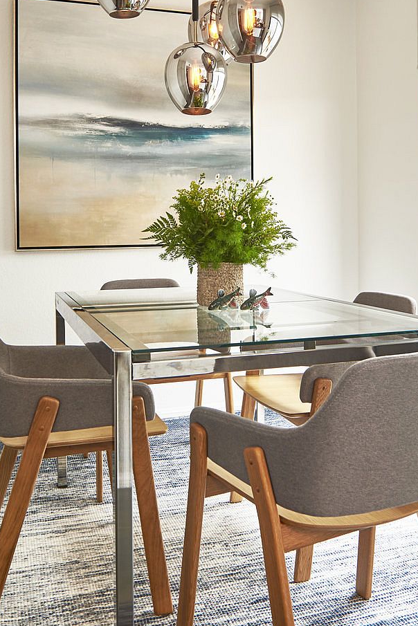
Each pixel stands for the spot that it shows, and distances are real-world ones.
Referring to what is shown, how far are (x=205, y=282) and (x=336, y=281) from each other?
215 centimetres

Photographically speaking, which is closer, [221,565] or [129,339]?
[129,339]

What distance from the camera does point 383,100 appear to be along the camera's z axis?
3.79 meters

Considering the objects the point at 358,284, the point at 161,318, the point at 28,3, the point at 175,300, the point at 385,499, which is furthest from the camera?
the point at 358,284

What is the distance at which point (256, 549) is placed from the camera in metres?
2.14

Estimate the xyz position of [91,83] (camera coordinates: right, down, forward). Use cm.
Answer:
(-64, -125, 343)

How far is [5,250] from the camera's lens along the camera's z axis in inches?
133

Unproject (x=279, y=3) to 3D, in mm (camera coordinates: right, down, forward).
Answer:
(208, -924, 1888)

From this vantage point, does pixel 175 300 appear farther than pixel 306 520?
Yes

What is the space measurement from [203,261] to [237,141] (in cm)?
188

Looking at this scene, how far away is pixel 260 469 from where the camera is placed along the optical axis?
4.07ft

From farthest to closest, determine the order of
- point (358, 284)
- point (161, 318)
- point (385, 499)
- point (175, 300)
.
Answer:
point (358, 284)
point (175, 300)
point (161, 318)
point (385, 499)

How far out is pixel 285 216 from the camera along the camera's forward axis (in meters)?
3.94

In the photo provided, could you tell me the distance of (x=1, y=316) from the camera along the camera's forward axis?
3.39 metres

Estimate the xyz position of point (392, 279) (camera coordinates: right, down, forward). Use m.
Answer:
(1.08, -0.20, 3.79)

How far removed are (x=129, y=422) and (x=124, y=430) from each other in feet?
0.07

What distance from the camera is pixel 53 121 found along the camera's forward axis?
3.37 meters

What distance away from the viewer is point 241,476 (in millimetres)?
1322

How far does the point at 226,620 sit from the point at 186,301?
1.02 m

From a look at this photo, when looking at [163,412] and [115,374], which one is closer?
[115,374]

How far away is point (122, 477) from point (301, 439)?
38 cm

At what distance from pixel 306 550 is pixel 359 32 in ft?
10.8

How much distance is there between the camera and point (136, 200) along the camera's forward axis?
11.6 ft
